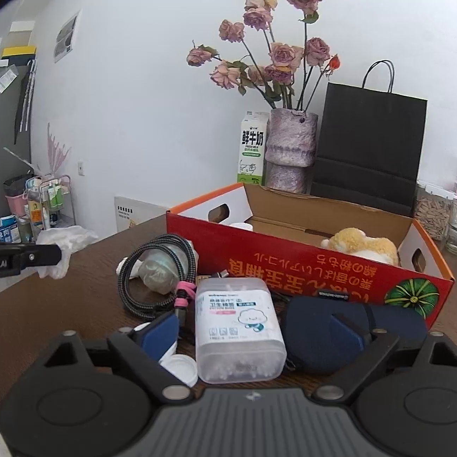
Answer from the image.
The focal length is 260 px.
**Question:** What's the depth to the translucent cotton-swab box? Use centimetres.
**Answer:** 17.7 centimetres

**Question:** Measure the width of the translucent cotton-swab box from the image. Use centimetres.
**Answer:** 6.2 centimetres

